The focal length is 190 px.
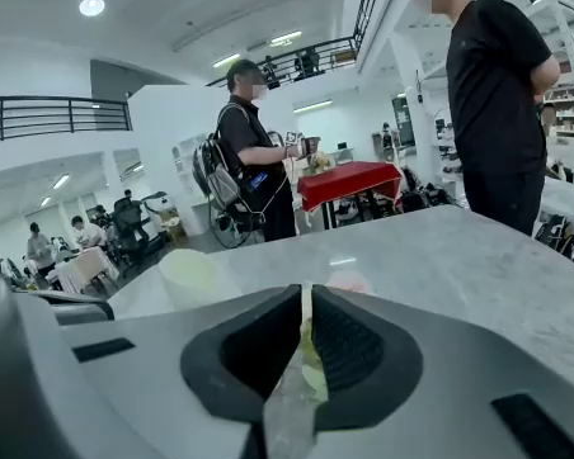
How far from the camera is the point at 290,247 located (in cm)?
58.9

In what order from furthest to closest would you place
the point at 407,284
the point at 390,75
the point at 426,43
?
the point at 390,75, the point at 426,43, the point at 407,284

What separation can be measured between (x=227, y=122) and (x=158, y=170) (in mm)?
4138

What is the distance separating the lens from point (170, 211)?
3744mm

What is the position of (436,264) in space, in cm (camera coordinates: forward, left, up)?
(31.4, -28.7, -8.0)

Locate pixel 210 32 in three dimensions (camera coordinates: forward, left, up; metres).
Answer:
(4.065, 2.769, 6.240)

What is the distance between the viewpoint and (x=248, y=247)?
0.676 m

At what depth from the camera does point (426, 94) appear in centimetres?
163.2

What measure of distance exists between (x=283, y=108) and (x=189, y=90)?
2.022 meters

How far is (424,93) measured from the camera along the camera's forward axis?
5.340 feet

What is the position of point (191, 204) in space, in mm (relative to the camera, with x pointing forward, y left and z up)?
(3580, 1889, 436)

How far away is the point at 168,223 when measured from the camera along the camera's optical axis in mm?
3403

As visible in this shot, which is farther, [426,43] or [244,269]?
[426,43]

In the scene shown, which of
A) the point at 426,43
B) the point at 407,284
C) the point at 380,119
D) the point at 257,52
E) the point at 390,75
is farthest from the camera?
the point at 257,52

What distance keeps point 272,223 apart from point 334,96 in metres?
5.187

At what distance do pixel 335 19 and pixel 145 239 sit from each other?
780.8cm

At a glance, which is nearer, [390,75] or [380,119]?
[390,75]

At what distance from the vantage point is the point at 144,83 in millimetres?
4474

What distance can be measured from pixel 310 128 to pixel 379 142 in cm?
210.2

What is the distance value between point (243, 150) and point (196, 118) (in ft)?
11.027

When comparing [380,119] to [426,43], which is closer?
[426,43]

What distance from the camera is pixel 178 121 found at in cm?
335.3

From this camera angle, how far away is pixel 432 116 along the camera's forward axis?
1.732 meters
